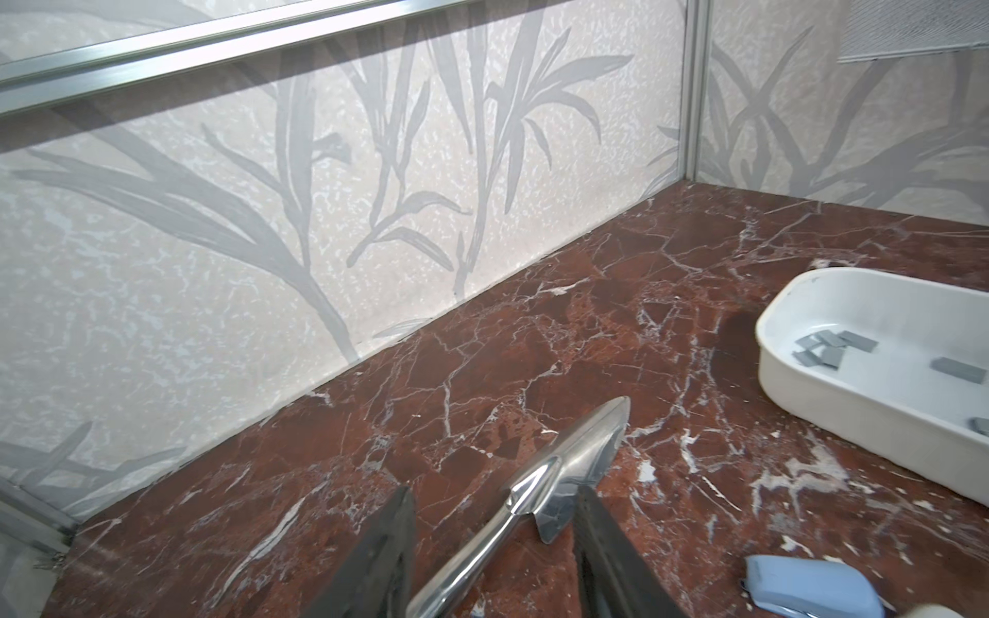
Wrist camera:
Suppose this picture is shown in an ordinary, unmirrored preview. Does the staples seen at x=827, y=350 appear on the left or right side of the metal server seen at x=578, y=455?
right
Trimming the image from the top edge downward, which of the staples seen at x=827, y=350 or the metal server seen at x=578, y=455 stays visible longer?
the metal server
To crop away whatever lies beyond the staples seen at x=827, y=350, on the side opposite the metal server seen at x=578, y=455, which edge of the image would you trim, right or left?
right
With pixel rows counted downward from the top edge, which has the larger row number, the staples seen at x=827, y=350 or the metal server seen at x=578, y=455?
the metal server
